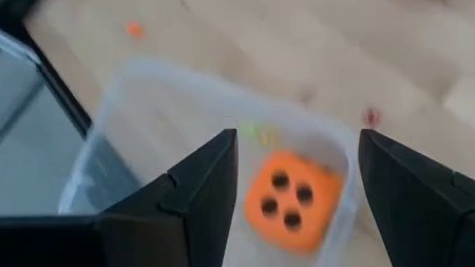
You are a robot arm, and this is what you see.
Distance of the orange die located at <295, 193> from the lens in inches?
12.2in

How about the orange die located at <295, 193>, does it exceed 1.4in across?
yes

